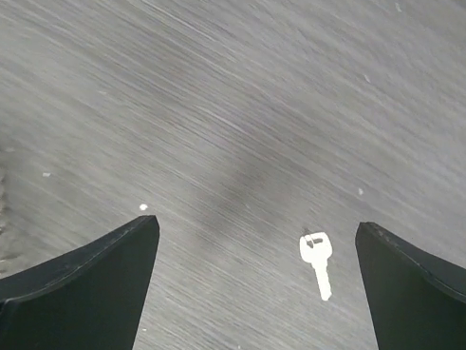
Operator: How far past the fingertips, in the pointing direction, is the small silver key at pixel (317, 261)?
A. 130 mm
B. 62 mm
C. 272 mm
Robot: B
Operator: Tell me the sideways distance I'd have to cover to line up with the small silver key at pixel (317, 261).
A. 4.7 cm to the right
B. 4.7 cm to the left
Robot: A
